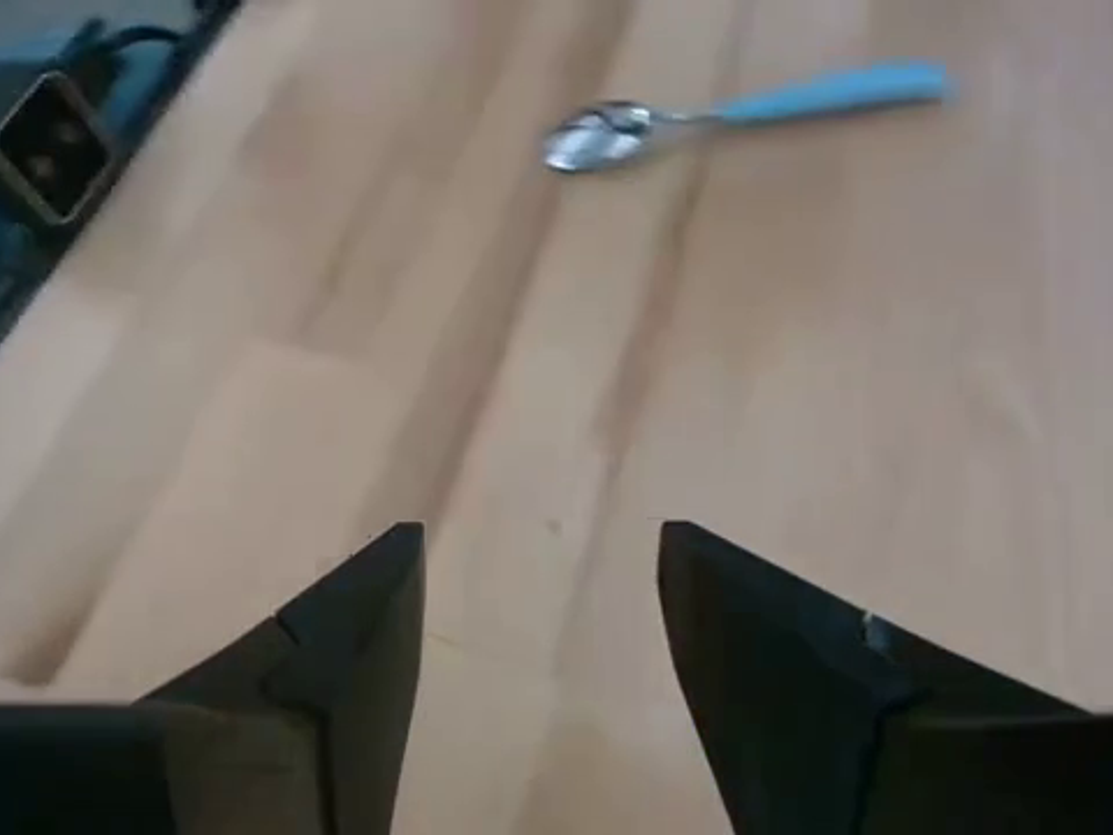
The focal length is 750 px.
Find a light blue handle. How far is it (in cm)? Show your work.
Position in the image: (905, 82)
Edge pixels: (716, 107), (946, 77)
Size in pixels = sqrt((946 - 716)**2 + (107 - 77)**2) = 232 px
True size ~ 8.7 cm
Depth = focal length * true size / size in pixels = 750 * 8.7 / 232 = 28.1 cm
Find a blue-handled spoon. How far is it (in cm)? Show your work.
Position in the image: (606, 135)
Edge pixels: (545, 147), (940, 66)
Size in pixels = sqrt((940 - 545)**2 + (147 - 66)**2) = 403 px
True size ~ 15.6 cm
Depth = focal length * true size / size in pixels = 750 * 15.6 / 403 = 29.0 cm
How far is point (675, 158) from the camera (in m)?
0.286
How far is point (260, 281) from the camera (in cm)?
28.1
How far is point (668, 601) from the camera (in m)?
0.102
